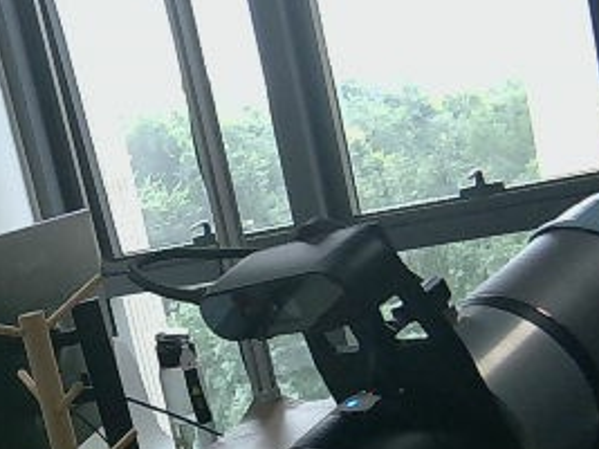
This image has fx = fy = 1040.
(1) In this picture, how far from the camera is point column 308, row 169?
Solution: Maybe 3.071 m.
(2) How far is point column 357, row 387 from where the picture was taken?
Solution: About 0.411 m from the camera.
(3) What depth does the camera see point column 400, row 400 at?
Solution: Somewhere near 0.397 m.
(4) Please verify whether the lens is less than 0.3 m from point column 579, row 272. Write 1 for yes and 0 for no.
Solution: 0
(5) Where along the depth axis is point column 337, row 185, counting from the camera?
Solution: About 3.064 m.
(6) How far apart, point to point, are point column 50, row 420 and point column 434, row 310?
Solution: My estimate is 0.550 m.
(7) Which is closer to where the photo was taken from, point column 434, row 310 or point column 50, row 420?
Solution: Point column 434, row 310 is closer.
